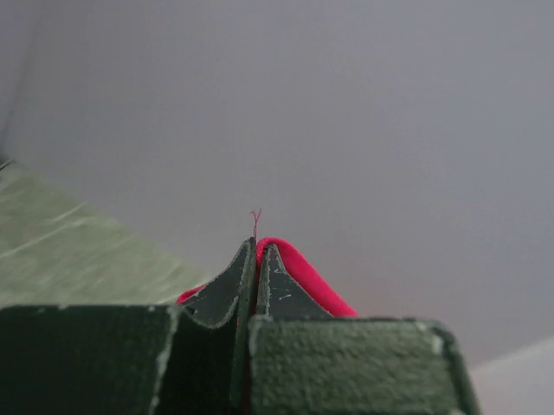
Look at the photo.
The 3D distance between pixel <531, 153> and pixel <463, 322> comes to 0.43 meters.
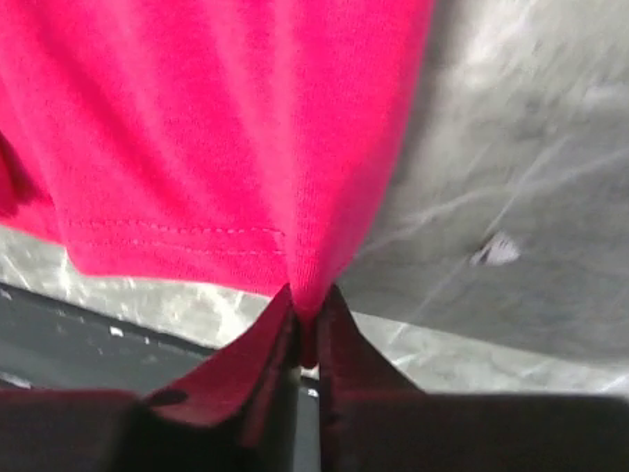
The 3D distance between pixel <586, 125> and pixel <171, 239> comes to 0.10 meters.
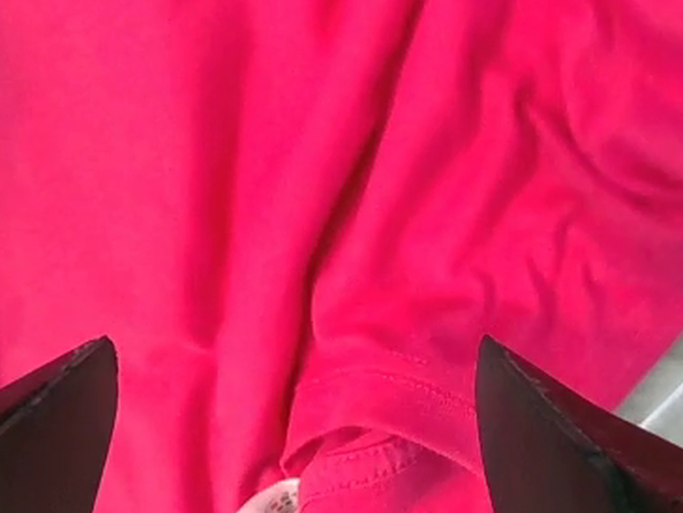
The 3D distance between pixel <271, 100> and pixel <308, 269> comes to 0.06 meters.
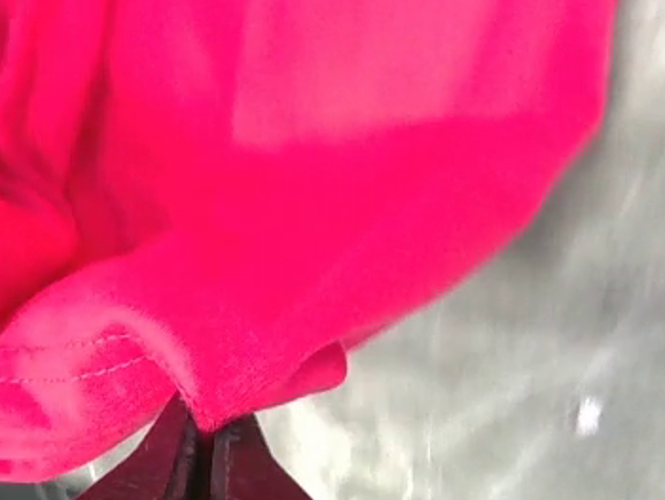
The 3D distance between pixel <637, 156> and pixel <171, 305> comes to 0.13 meters.
